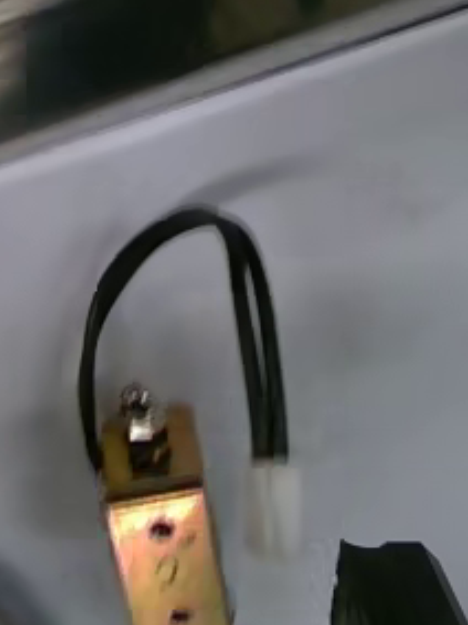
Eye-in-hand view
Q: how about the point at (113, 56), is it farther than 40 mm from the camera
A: yes
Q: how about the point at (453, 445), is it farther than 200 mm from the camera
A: no
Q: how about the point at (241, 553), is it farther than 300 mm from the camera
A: no
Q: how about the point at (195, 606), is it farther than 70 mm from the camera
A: yes
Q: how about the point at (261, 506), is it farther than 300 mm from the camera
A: no
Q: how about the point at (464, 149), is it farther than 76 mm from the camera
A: yes
